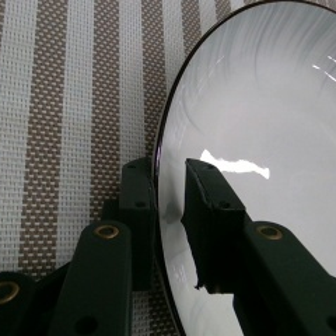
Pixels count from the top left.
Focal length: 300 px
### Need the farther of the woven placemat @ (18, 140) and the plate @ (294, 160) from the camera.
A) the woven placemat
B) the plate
B)

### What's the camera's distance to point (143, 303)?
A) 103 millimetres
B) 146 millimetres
A)

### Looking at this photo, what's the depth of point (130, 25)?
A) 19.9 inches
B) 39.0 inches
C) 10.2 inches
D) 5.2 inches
D)

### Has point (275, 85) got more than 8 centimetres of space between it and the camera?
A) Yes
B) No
A)

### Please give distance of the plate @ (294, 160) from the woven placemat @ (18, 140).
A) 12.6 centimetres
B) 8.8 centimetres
A)

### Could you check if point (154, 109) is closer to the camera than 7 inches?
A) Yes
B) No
A)

